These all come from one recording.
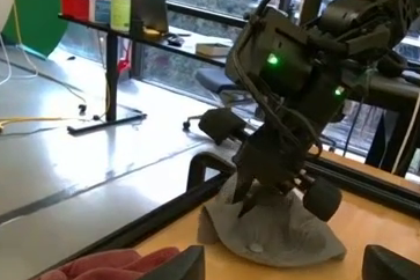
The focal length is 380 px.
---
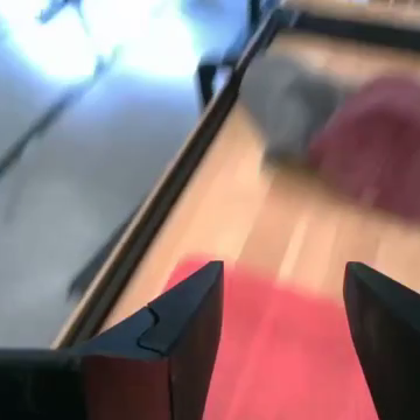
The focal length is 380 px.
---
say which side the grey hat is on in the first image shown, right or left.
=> right
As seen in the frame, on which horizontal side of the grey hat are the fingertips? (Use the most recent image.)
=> left
